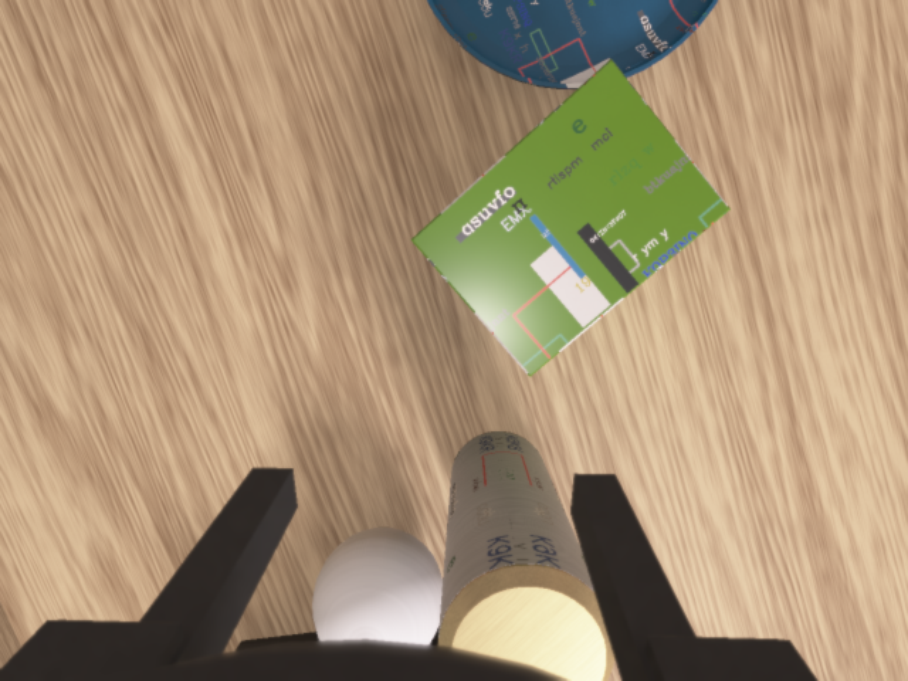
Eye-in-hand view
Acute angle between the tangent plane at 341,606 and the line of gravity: 55 deg
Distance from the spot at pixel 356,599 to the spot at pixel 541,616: 11.3 centimeters
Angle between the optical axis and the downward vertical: 7 deg
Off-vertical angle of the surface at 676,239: 90 deg
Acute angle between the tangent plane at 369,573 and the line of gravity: 39 deg
